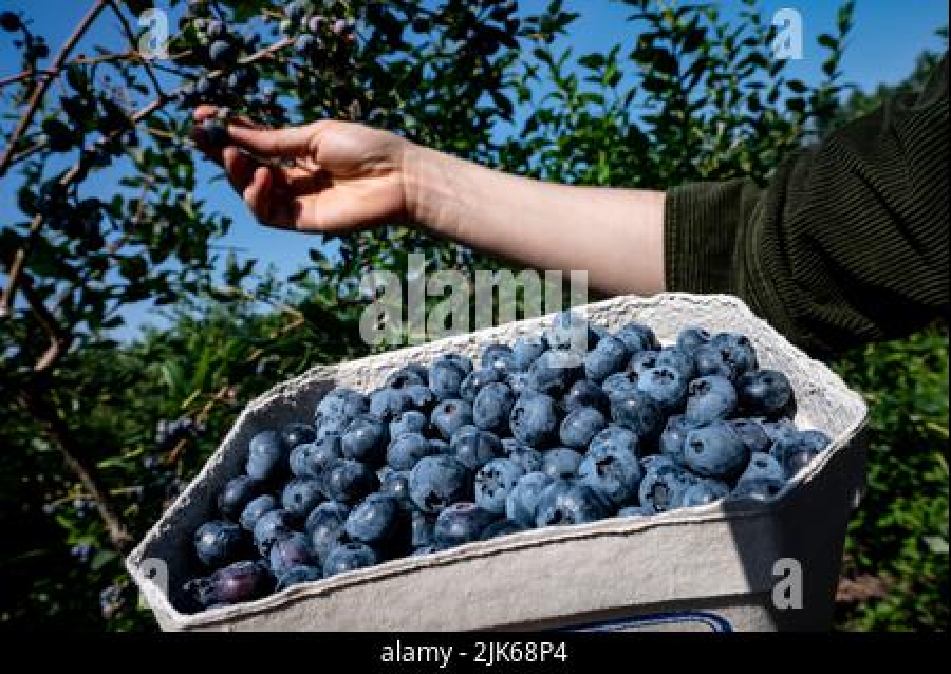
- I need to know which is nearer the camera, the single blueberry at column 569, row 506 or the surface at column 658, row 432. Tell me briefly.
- The closer one is the single blueberry at column 569, row 506.
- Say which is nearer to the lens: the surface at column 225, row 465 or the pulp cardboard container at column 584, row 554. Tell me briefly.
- The pulp cardboard container at column 584, row 554, I think.
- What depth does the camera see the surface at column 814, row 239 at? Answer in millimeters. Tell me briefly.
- About 291mm.
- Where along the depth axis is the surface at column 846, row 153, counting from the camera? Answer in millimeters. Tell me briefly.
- Roughly 283mm.
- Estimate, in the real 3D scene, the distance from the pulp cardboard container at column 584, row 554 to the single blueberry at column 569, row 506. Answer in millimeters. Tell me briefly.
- Estimated: 26mm.
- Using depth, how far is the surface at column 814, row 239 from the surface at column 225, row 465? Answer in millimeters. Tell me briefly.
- It's about 197mm.
